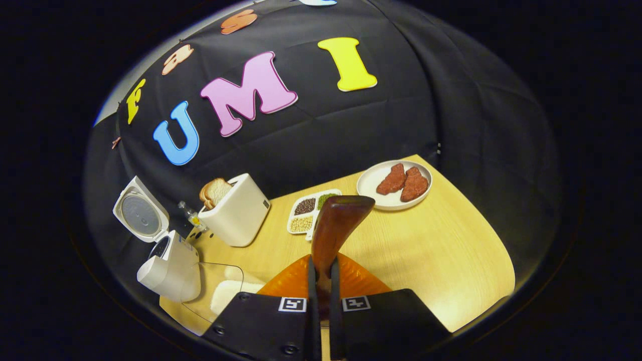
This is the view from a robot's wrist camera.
Where along the depth axis is the point at <296, 282>, counting from the camera?
A: 5.2 centimeters
B: 8.5 centimeters
B

Where along the depth axis is the point at <426, 174>, counting from the camera?
A: 34.4 centimeters
B: 66.2 centimeters
A

Where along the depth axis is the point at <433, 244>, counting from the camera?
A: 10.2 centimeters
B: 21.3 centimeters
C: 14.7 centimeters
D: 30.9 centimeters
B

Where along the depth axis is the point at <418, 256>, counting from the camera?
A: 32.8 centimeters
B: 13.5 centimeters
C: 21.0 centimeters
C

Where along the depth axis is the point at <265, 171>, counting from the camera?
A: 65.8 centimeters
B: 34.1 centimeters
A

